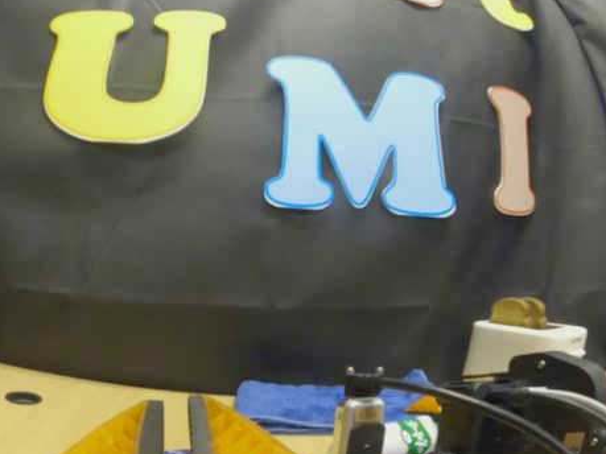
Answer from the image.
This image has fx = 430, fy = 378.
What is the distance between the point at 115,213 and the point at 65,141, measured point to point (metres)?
That's roughly 0.179 m.
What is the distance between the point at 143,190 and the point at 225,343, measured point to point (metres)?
That's roughly 0.338 m.
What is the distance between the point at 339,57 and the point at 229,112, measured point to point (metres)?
That's roughly 0.288 m.
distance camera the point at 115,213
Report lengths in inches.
The depth is 26.4 in.
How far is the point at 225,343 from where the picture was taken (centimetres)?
Roughly 70.0 cm from the viewpoint.
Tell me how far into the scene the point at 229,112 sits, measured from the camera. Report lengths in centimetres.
About 75.1 cm from the camera.
